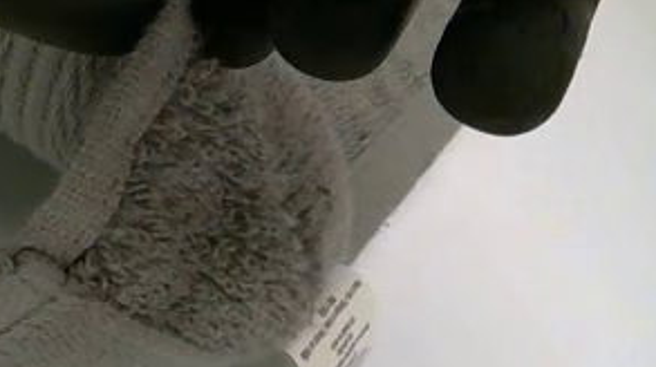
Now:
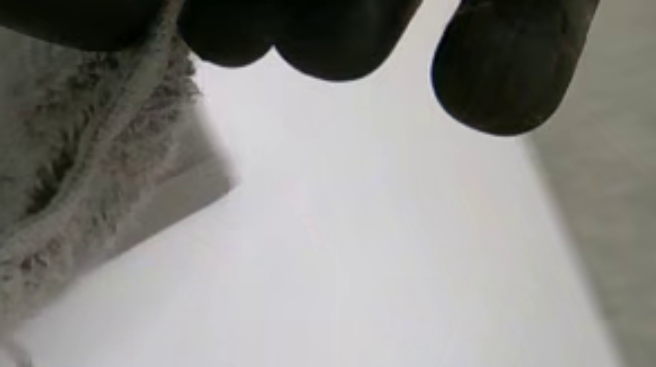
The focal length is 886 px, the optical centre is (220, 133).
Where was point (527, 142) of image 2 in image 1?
out of view
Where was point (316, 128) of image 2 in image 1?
out of view
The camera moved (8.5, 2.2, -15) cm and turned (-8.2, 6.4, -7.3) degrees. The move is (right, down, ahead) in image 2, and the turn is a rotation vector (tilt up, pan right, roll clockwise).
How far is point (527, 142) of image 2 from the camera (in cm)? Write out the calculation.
Same point in image 1: out of view, so can't triangulate
Depth ≈ 74.5 cm
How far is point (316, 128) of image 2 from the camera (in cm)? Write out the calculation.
Same point in image 1: out of view, so can't triangulate
Depth ≈ 52.3 cm
